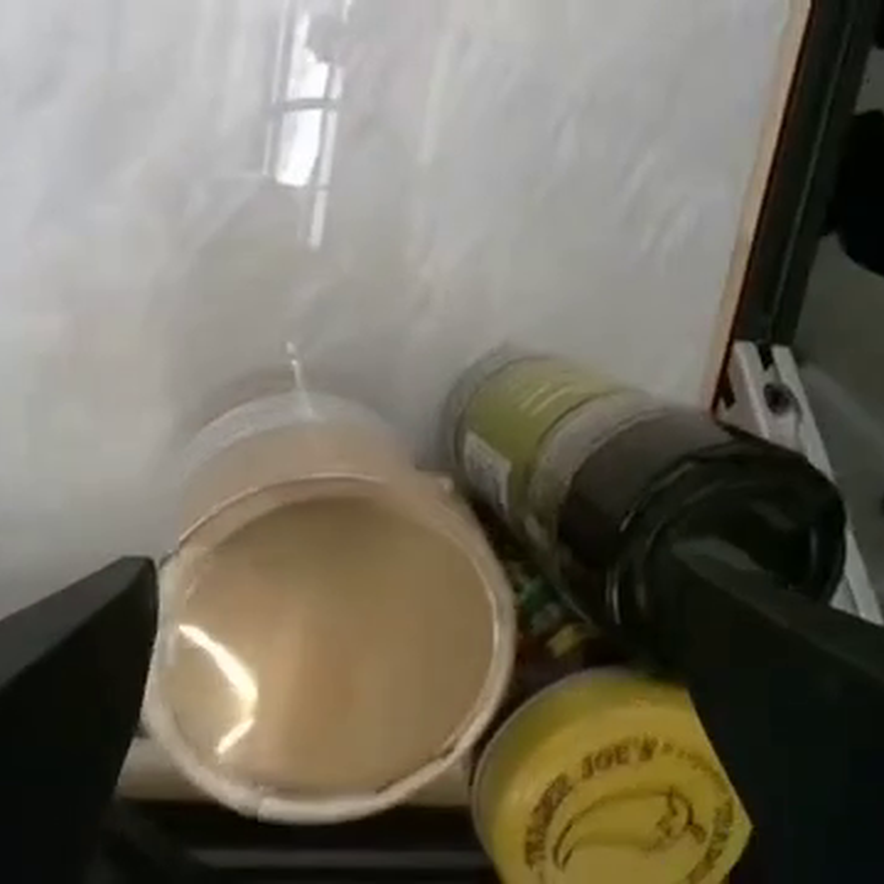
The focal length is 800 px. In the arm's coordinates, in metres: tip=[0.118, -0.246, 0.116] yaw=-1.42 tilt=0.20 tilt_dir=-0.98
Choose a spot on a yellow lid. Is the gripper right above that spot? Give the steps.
Yellow lid: pixel (607, 806)
Spot straight below the gripper: (396, 556)
Gap right in the image ≈ 0.038 m
Gap up in the image ≈ -0.050 m
Image right, in the arm's axes = (cos(yaw), sin(yaw)) = (cos(-1.42), sin(-1.42)) = (0.150, -0.989)
Image up, in the arm's axes = (-sin(yaw), cos(yaw)) = (0.989, 0.150)
Move = gap right * image right + gap up * image up = 0.038 * (0.150, -0.989) + (-0.050) * (0.989, 0.150) = (-0.044, -0.045) m
Target = tip + move = (0.118, -0.246) + (-0.044, -0.045) = (0.074, -0.291) m
Distance to move = sqrt((-0.044)^2 + (-0.045)^2) = 0.063 m
Lined up (within 0.02 m)? 0.063 >= 0.02, so no
